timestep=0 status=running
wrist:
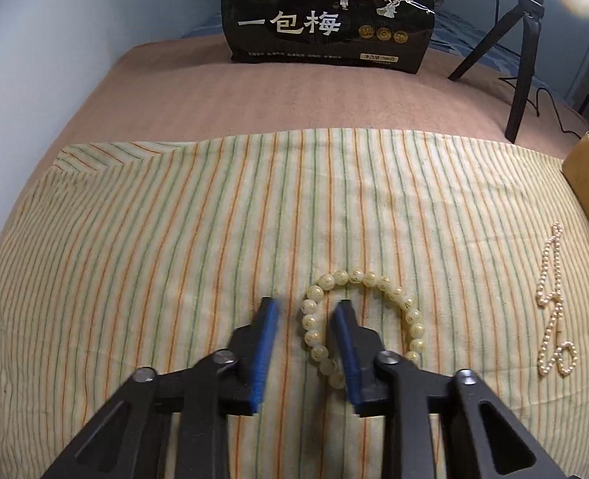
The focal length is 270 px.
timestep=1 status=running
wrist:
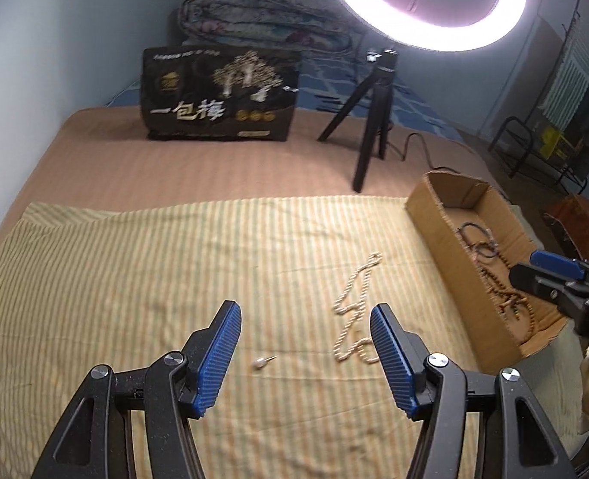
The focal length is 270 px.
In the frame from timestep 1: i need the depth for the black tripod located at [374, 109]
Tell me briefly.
Close to 0.316 m.

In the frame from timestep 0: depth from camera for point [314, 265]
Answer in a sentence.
It's about 0.132 m away.

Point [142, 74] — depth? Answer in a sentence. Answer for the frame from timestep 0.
I'd say 0.270 m.

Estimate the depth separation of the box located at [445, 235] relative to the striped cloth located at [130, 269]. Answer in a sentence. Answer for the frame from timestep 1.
The box located at [445, 235] sits 0.042 m further back.

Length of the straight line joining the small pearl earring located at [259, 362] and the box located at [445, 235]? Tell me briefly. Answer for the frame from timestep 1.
~0.234 m

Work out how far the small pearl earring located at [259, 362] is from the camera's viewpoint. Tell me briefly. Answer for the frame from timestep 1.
Somewhere near 0.198 m.

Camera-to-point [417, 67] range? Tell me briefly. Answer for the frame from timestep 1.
1.340 m or so.

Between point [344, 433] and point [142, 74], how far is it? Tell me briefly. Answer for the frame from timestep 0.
0.427 m

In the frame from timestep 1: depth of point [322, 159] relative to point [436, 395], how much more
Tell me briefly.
by 0.340 m

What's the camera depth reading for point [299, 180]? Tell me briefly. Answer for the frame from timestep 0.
0.159 m from the camera.

